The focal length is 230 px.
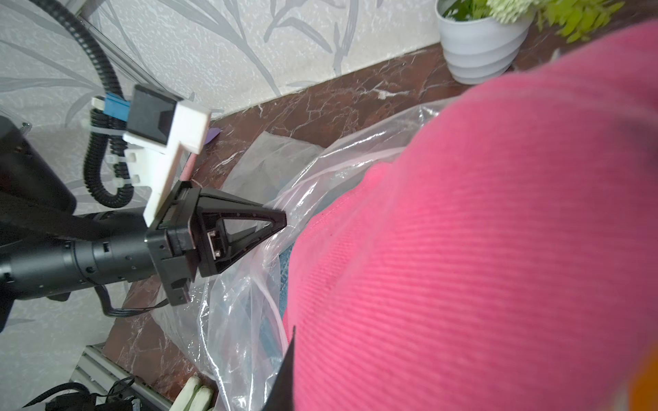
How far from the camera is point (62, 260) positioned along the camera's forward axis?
0.17m

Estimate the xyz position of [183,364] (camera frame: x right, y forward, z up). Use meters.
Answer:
(-0.269, 0.448, -0.286)

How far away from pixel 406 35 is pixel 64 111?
2.837 feet

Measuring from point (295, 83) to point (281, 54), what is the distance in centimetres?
8.0

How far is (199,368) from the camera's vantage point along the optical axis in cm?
42.4

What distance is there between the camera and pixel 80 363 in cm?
60.1

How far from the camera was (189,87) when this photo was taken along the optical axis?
754mm

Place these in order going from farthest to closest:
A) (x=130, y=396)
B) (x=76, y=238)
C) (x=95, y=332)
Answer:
(x=95, y=332), (x=130, y=396), (x=76, y=238)

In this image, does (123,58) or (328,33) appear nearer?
(328,33)

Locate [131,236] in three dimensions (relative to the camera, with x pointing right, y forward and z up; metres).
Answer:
(-0.147, 0.178, -0.022)

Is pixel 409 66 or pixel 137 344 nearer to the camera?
pixel 409 66

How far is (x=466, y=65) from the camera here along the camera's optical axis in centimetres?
36.5

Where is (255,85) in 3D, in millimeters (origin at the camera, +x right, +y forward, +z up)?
(-200, 696, 343)

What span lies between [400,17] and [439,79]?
161 millimetres

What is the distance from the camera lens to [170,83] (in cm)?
75.3

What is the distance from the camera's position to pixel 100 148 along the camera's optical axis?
17.1 centimetres

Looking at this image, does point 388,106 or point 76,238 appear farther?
point 388,106

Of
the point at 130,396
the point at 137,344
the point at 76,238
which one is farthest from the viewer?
the point at 137,344

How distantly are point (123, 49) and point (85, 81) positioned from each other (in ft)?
0.44

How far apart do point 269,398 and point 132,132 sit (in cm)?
17.7

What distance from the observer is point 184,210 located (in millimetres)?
180

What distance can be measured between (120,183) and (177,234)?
0.06 meters

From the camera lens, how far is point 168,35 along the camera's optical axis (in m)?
0.61
